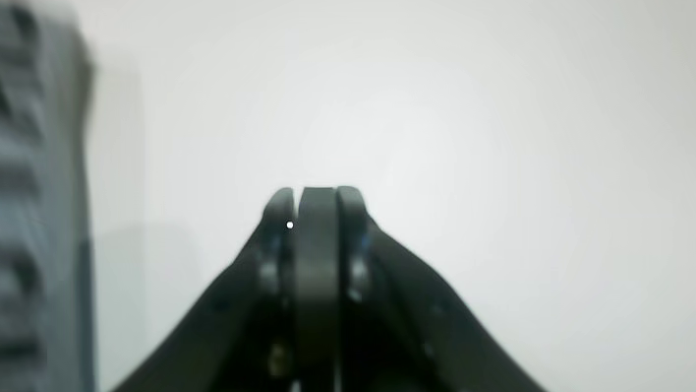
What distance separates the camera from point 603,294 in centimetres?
18.2

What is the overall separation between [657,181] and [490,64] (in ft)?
0.23

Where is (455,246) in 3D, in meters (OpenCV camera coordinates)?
(0.037, 0.018, 0.184)

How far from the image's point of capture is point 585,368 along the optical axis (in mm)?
178

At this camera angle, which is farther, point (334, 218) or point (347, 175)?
point (347, 175)

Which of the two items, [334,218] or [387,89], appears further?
[387,89]

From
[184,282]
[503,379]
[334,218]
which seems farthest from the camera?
[184,282]

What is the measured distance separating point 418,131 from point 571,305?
0.263 feet

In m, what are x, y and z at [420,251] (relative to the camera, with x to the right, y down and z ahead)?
(0.025, 0.019, 0.183)

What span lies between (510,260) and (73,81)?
0.508 ft

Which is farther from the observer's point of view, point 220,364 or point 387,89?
point 387,89

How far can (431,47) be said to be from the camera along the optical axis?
0.635 ft

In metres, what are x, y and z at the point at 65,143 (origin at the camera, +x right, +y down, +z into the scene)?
(-0.087, -0.016, 0.172)

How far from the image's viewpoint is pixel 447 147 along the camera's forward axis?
0.619ft

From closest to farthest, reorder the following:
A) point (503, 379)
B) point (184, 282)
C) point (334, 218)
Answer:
point (503, 379)
point (334, 218)
point (184, 282)

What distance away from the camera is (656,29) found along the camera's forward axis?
0.20 meters

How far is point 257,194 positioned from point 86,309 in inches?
2.64

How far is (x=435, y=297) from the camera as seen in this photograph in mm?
83

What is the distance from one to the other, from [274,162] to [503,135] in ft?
0.26

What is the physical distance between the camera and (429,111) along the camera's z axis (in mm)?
190

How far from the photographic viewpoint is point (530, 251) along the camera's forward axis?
184 millimetres

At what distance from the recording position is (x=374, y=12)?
7.69 inches
